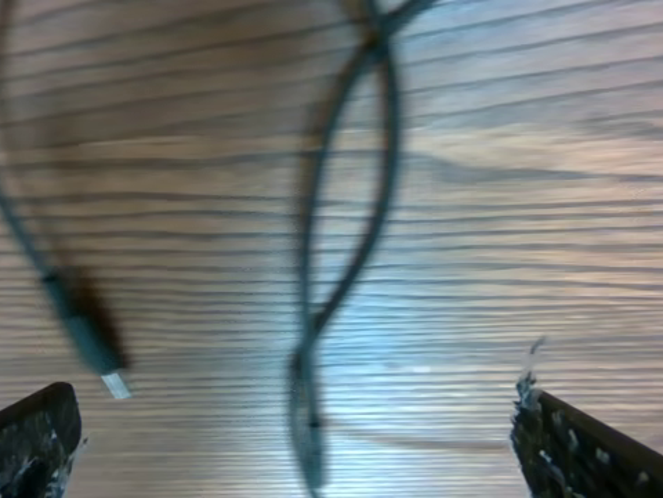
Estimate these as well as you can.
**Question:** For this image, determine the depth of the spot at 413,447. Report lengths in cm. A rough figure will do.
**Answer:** It's roughly 18 cm from the lens.

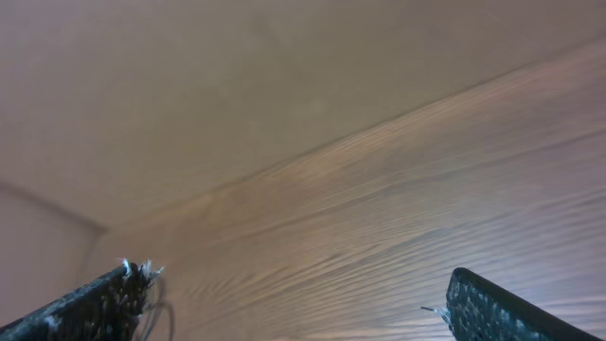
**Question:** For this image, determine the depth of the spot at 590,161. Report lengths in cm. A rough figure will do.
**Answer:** It's roughly 41 cm from the lens.

